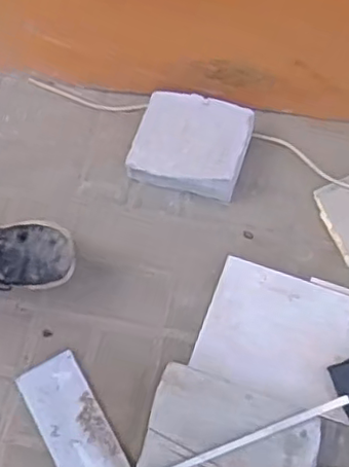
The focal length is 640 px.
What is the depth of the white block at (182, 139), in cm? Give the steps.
Edges: (137, 129), (245, 156)
Real size ≈ 21.0 cm
Size in pixels = √((245 - 137)² + (156 - 129)²) = 111 px
Distance = focal length × real size / size in pixels = 640 × 21.0 / 111 = 121.1 cm
